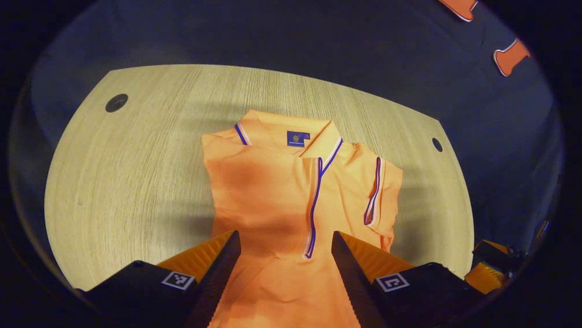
- Pick the farther one: pixel (393, 96) or pixel (207, 207).
- pixel (393, 96)
- Camera distance of pixel (203, 196) (meters)? No need to be exact.
- roughly 0.22 meters
- Range to pixel (312, 151) (meters)? No need to be exact.
- roughly 0.29 meters
